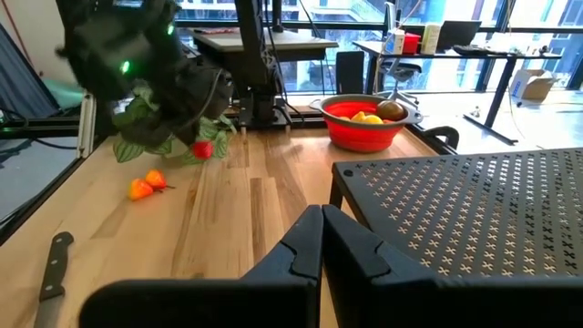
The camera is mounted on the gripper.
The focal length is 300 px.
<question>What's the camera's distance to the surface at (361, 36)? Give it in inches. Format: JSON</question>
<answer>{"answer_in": 140.9}</answer>
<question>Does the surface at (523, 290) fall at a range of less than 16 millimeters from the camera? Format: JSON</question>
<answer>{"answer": false}</answer>
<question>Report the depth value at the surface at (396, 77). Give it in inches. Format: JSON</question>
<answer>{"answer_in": 137.1}</answer>
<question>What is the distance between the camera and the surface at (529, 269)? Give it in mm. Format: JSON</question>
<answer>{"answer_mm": 190}</answer>
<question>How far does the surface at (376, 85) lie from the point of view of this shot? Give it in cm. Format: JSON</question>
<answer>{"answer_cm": 301.7}</answer>
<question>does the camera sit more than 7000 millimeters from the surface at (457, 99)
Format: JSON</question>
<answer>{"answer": false}</answer>
